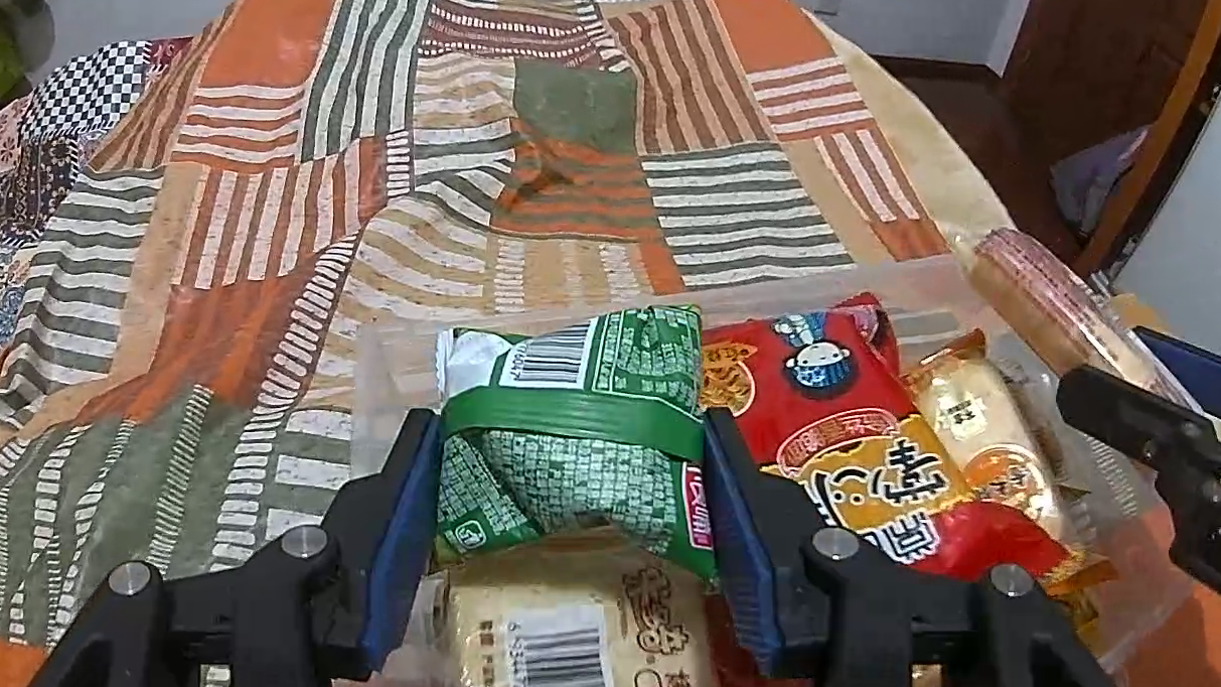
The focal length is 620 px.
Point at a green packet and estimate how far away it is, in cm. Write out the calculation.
Pixel: (575, 426)
Opposite edges: (444, 443), (702, 443)
Span in the image = 702 - 444 = 258 px
Actual span: about 4.6 cm
Depth = focal length * actual span / span in the image = 620 * 4.6 / 258 = 11.1 cm
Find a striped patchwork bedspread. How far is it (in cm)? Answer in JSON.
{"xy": [167, 245], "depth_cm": 38.7}
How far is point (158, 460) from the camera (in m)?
0.193
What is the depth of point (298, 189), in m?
0.439
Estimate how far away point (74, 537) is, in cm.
15.9
